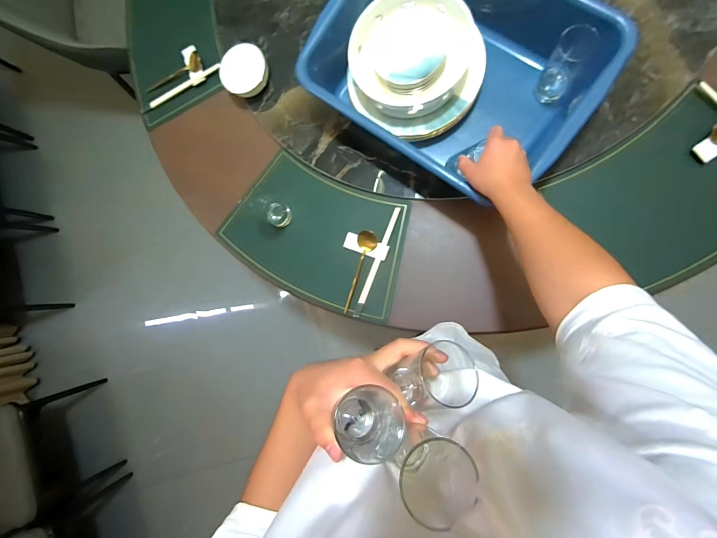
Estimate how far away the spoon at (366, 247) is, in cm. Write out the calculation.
Edges: (361, 231), (345, 315)
Physical size across the view ≈ 20.0 cm
Size in pixels = √((361 − 345)² + (315 − 231)²) = 86 px
Focal length ≈ 330 px
Distance = focal length × physical size ÷ size in pixels = 330 × 20.0 ÷ 86 = 76.7 cm
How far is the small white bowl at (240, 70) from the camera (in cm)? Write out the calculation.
Edges: (244, 42), (244, 98)
Physical size across the view ≈ 13.7 cm
Size in pixels = 98 − 42 = 56 px
Distance = focal length × physical size ÷ size in pixels = 330 × 13.7 ÷ 56 = 80.7 cm
